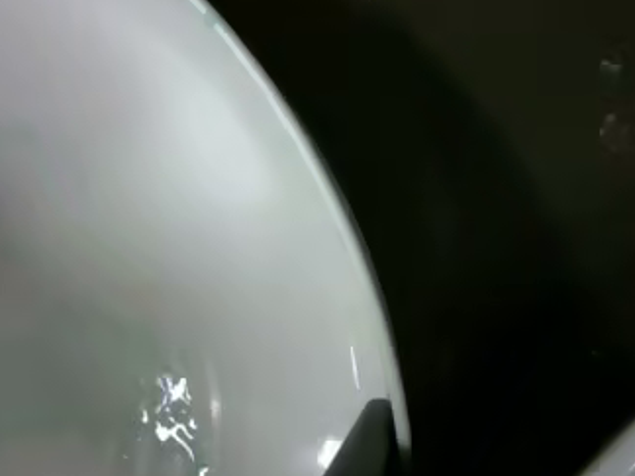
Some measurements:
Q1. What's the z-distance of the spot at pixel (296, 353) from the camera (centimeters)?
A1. I'd estimate 10.9 cm.

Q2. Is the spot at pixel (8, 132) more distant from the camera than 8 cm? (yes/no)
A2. Yes.

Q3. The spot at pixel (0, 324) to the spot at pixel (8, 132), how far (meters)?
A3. Looks like 0.038 m.

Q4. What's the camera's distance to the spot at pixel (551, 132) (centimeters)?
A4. It's about 10.3 cm away.

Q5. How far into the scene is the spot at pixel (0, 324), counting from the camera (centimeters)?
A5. Maybe 13.3 cm.

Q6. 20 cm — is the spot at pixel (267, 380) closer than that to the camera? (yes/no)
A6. Yes.

